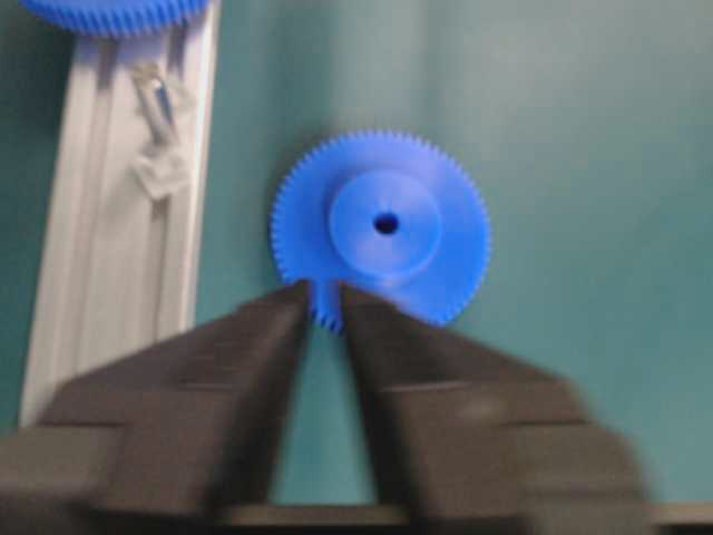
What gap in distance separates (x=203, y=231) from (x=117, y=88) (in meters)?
0.078

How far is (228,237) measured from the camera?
323 mm

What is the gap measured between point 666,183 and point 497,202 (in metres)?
0.092

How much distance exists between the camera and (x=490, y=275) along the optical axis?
1.081 ft

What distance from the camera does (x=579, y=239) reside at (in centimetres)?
34.2

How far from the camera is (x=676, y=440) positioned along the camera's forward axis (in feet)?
1.002

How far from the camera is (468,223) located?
303 mm

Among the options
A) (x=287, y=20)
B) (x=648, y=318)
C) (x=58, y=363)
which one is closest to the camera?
(x=58, y=363)

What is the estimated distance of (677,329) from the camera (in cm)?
32.7

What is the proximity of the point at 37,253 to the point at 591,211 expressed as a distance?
260mm

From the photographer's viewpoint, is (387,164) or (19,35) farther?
(19,35)

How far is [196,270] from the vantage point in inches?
12.38

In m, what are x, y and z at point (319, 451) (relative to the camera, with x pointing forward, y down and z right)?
(0.289, 0.077, -0.010)

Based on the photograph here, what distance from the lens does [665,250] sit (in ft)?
1.128

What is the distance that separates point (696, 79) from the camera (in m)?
0.393

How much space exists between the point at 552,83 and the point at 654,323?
5.54 inches

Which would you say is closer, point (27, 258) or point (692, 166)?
point (27, 258)

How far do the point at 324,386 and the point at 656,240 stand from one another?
0.179 m

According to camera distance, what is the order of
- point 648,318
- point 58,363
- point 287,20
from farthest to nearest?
point 287,20, point 648,318, point 58,363

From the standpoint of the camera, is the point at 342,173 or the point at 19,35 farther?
the point at 19,35

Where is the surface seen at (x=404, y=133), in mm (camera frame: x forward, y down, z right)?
(358, -65, 31)

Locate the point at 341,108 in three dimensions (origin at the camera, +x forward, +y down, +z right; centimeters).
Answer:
(36.0, -7.8, -0.1)

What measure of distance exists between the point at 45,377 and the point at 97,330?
0.088 ft
